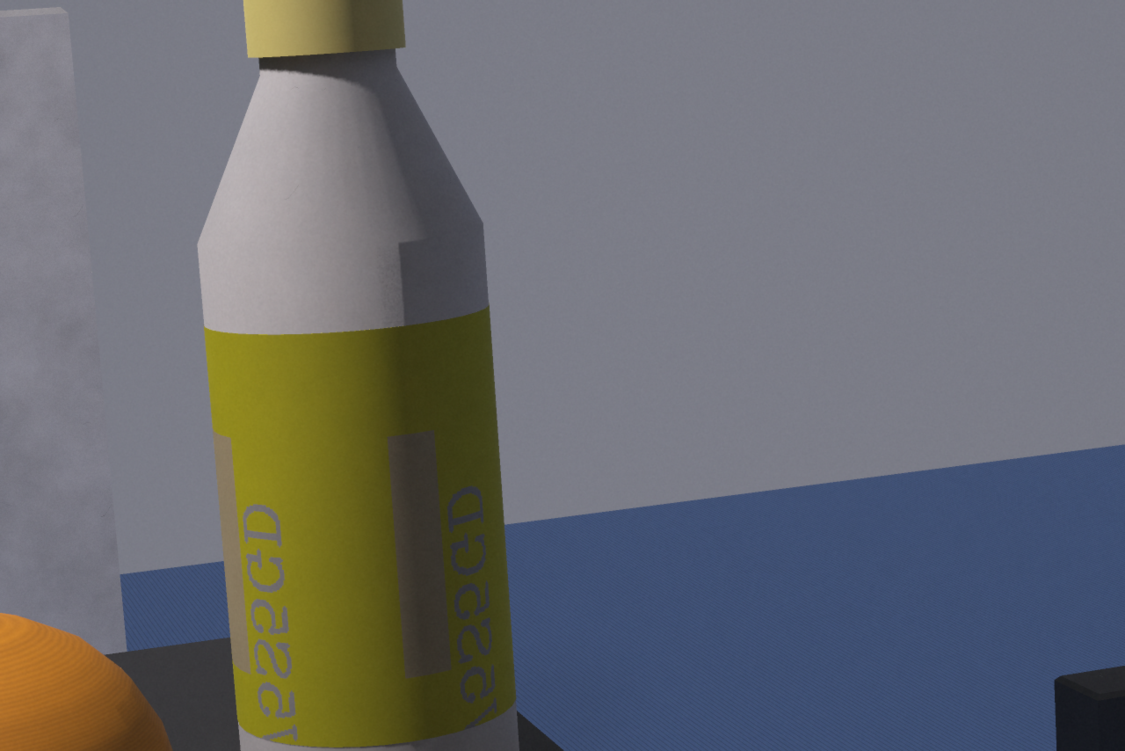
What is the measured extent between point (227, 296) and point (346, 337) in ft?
0.083

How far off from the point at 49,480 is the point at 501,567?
1.131m

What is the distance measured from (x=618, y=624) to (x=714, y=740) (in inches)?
27.83

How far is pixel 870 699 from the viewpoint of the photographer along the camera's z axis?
3708 mm

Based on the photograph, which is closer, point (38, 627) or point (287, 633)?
point (38, 627)

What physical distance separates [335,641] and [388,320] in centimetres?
6.1

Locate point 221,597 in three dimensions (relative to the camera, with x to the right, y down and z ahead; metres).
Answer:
(-0.630, 0.410, 4.632)

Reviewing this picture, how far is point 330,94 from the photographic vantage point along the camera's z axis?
46.3 centimetres

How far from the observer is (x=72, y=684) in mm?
366

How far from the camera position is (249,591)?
0.474 meters

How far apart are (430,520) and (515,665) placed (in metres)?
3.589

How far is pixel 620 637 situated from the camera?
4161 mm

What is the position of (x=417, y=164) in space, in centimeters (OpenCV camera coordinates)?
(-2.7, -3.9, 46.6)

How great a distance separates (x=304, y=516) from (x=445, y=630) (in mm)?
34

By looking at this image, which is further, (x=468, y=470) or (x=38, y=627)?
(x=468, y=470)

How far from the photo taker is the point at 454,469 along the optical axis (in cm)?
46.9

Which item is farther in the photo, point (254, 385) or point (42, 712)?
point (254, 385)

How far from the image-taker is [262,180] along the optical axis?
462 millimetres

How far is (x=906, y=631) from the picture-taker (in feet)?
13.378

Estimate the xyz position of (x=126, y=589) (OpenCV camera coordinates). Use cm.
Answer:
(-82.7, 40.6, 474.8)

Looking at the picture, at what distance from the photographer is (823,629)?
4.128m
